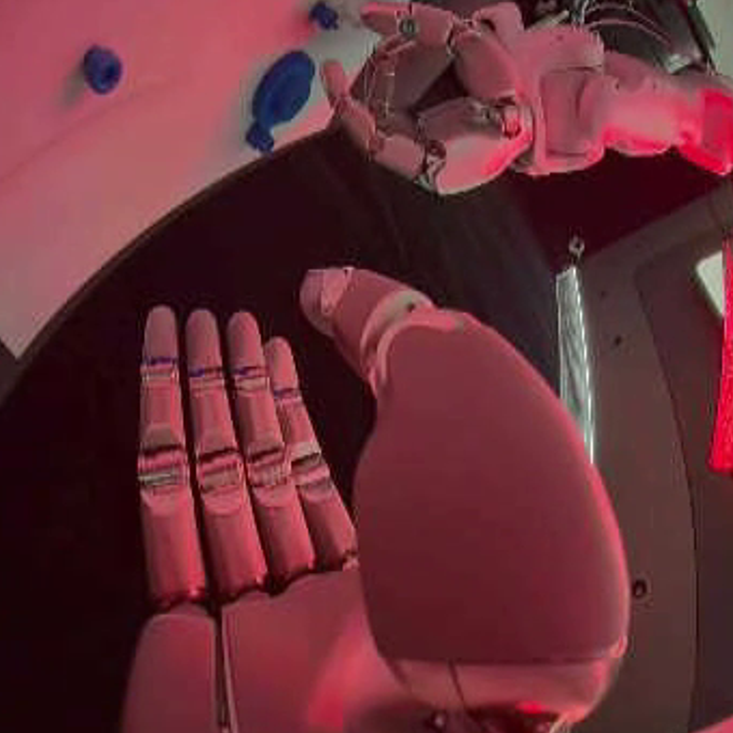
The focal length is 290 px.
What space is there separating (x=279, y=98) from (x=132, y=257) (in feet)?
0.50

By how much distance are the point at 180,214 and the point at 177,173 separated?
4.3 centimetres

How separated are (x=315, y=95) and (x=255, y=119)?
102 mm

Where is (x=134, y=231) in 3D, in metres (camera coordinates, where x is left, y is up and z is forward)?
(0.171, 0.083, 0.169)

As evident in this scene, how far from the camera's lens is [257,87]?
17.6 centimetres

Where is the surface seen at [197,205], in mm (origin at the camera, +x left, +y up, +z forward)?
(150, 117, 222)

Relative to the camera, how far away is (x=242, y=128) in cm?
20.2

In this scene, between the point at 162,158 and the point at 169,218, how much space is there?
6.2 cm

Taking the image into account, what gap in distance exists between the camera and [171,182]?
17.3cm

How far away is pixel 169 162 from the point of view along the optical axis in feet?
0.51

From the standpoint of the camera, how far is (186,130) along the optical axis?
5.85 inches

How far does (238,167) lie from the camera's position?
0.24m

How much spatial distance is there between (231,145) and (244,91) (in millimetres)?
48

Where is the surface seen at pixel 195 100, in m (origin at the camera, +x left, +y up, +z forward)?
(0.104, 0.133, 0.135)

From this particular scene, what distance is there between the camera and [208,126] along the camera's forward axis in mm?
164

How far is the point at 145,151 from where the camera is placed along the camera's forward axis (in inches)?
5.06

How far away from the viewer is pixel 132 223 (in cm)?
16.1

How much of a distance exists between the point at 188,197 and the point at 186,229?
2.2cm
